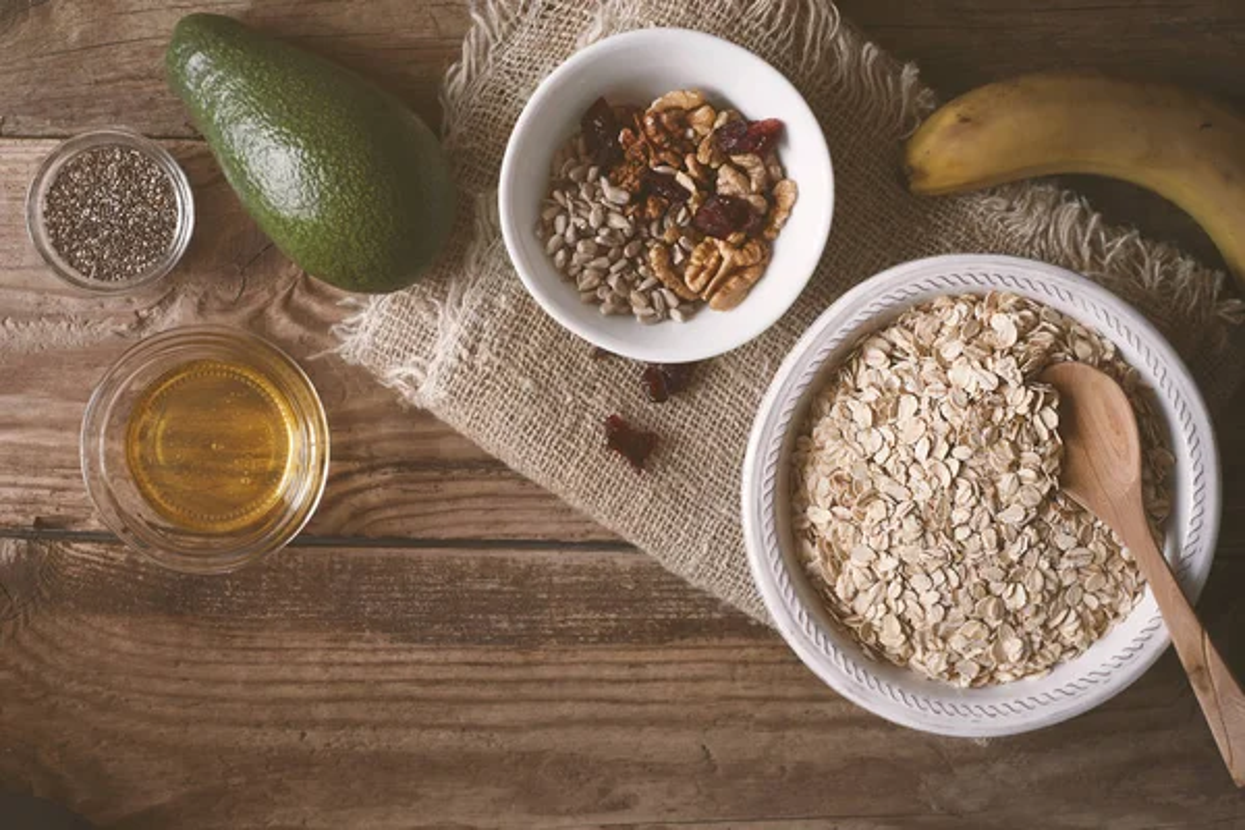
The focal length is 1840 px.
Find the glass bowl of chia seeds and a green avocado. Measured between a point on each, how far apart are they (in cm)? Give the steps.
Glass bowl of chia seeds: at (111, 212), depth ≈ 67.7 cm
Green avocado: at (316, 154), depth ≈ 61.6 cm
Offset across the image ≈ 8.6 cm
Depth offset = 67.7 - 61.6 = 6.1 cm
Straight-line distance = √(offset across the image² + depth offset²) = √(8.6² + 6.1²) = 10.5 cm
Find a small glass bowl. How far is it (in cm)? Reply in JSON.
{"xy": [127, 490], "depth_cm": 68.6}
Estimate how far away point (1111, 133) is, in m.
0.633
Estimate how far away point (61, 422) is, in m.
0.687
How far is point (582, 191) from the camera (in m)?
0.643
